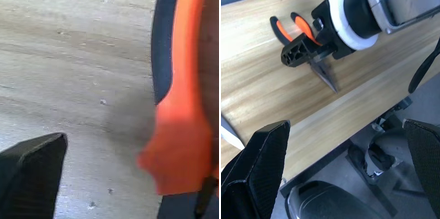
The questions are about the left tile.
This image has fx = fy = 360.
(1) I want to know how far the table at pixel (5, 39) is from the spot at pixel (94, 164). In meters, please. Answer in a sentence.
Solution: Between the table at pixel (5, 39) and the spot at pixel (94, 164), the distance is 0.055 meters.
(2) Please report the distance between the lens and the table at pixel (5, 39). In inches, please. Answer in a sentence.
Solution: The z-distance from the camera to the table at pixel (5, 39) is 5.2 inches.
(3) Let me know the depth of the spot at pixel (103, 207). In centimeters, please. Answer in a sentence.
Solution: The distance between the lens and the spot at pixel (103, 207) is 11.7 centimeters.
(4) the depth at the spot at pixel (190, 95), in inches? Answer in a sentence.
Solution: The spot at pixel (190, 95) sits 3.6 inches from the camera.
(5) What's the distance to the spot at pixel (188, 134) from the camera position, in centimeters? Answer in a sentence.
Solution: Along the camera's viewing axis, the spot at pixel (188, 134) is 9.1 centimeters out.
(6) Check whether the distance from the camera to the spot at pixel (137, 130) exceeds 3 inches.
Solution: yes
